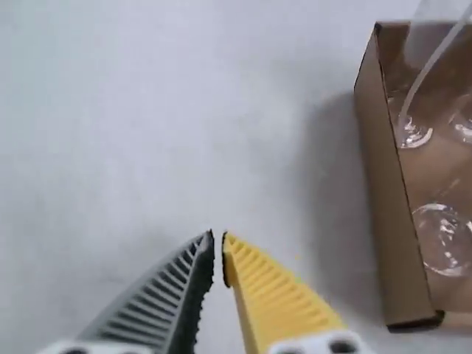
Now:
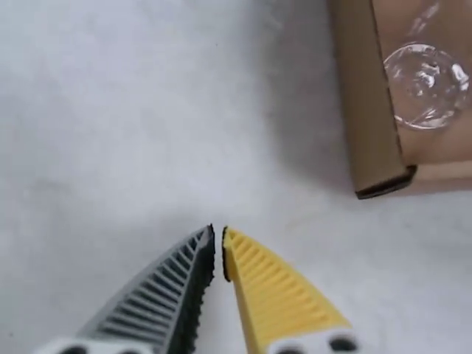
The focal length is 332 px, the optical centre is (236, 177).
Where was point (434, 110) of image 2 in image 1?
[454, 259]
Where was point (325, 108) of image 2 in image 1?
[358, 242]
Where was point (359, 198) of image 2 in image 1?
[390, 331]
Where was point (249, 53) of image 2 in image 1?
[294, 188]
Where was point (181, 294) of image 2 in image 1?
on the gripper
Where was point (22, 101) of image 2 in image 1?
[101, 205]
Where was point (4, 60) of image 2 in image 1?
[94, 171]
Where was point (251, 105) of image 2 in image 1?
[293, 232]
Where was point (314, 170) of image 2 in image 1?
[347, 300]
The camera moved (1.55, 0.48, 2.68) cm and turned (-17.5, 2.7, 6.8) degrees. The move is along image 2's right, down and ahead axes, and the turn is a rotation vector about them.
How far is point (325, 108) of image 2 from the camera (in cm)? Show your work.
In image 1: (358, 242)
Lens distortion: small
With the camera's turn undone = (358, 242) rotated by (17.5, -2.7, -6.8) degrees = (340, 126)
Disparity in y = 126 - 108 = 18 px
Pixels from centre = 126 - 177 = -51 px
Depth = (focal length · move down - pixels from centre · move ahead) / disparity = (332 · 0.48 - (-51) · 2.68) / 18 = (159.36 - (-136.68)) / 18 = 296.04 / 18 = 16.4 cm
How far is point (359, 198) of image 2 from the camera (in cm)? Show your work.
In image 1: (390, 331)
Lens distortion: small
With the camera's turn undone = (390, 331) rotated by (17.5, -2.7, -6.8) degrees = (370, 202)
Disparity in x = 370 - 359 = 11 px
Pixels from centre = 370 - 236 = 134 px
Depth = (focal length · move right - pixels from centre · move ahead) / disparity = (332 · 1.55 - 134 · 2.68) / 11 = (514.6 - 359.12) / 11 = 155.48 / 11 = 14.1 cm
